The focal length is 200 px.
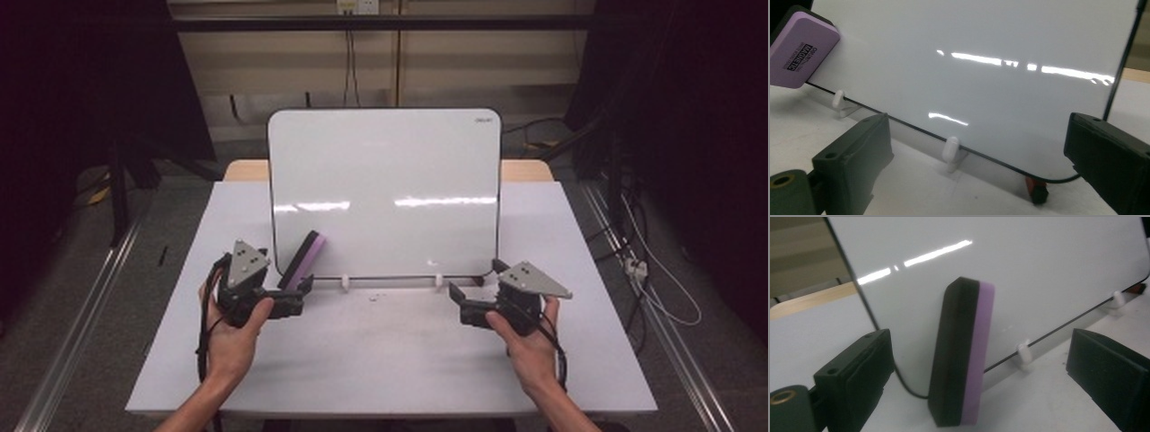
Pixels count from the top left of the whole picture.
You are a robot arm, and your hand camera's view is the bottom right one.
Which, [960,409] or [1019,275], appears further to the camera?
[1019,275]

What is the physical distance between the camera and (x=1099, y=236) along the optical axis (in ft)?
0.844

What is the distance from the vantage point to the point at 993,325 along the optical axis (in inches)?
7.90

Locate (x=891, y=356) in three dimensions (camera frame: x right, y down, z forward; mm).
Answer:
(-34, 16, 97)

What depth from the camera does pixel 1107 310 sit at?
0.912ft

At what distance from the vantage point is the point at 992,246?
0.665 ft

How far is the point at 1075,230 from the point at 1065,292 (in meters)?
0.083

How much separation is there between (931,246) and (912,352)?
0.100 metres

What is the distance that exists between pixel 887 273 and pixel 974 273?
81 millimetres

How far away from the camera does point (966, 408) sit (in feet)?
0.461

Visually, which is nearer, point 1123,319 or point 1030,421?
point 1030,421

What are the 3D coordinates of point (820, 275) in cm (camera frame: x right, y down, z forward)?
(-90.1, -31.7, 124.6)

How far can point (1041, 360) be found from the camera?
0.233 m

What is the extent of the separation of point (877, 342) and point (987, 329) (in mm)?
86

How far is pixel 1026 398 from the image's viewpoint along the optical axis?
20.1 centimetres

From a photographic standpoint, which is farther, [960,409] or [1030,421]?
[1030,421]

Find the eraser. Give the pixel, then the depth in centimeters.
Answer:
(963, 352), 14.1 centimeters

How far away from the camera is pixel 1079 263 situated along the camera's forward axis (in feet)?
0.800
